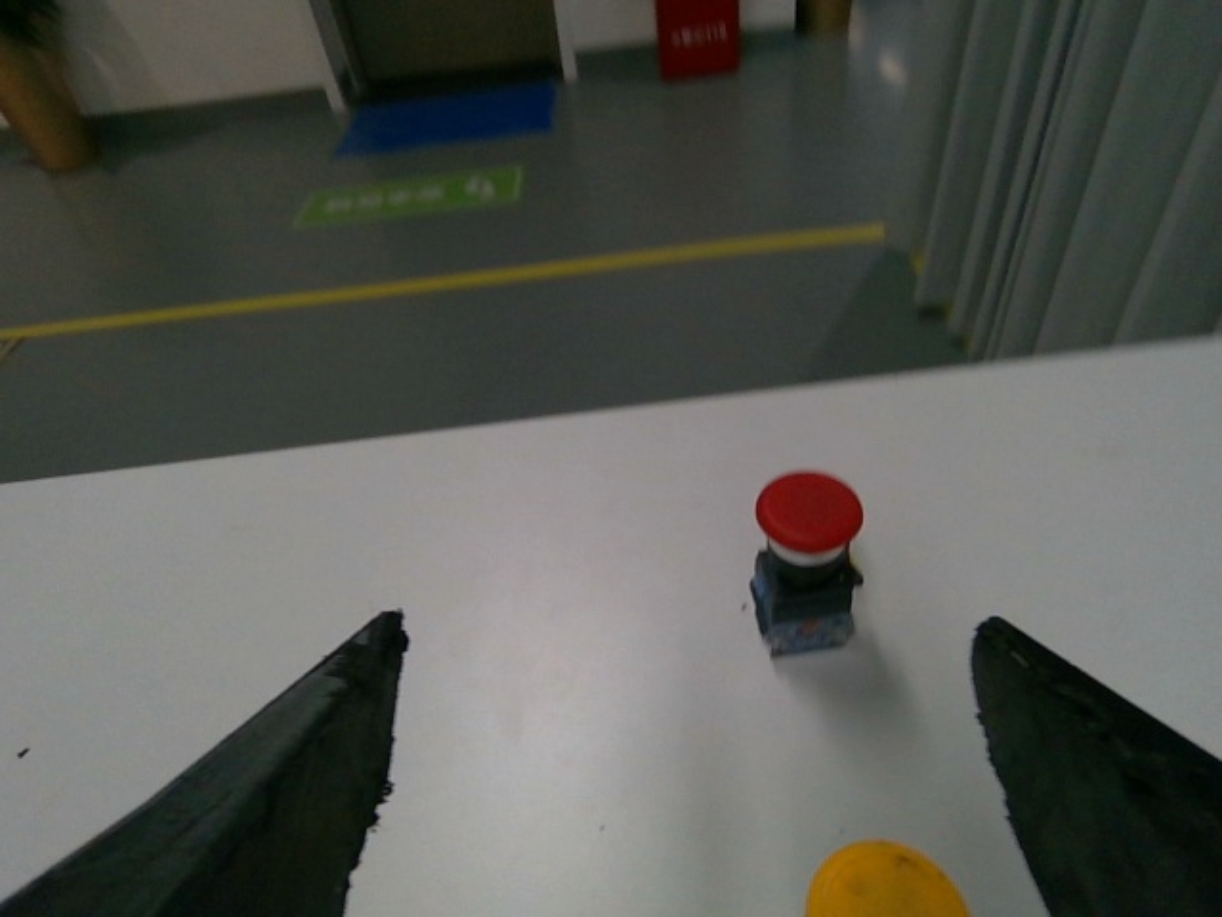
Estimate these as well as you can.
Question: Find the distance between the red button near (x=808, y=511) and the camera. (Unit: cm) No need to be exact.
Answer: Close to 28 cm.

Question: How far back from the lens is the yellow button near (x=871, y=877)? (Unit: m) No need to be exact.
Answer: 0.19 m from the camera.

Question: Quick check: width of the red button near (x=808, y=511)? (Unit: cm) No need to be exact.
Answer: 4 cm, roughly.

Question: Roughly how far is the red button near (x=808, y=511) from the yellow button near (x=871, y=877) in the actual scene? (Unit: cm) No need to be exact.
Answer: My estimate is 13 cm.

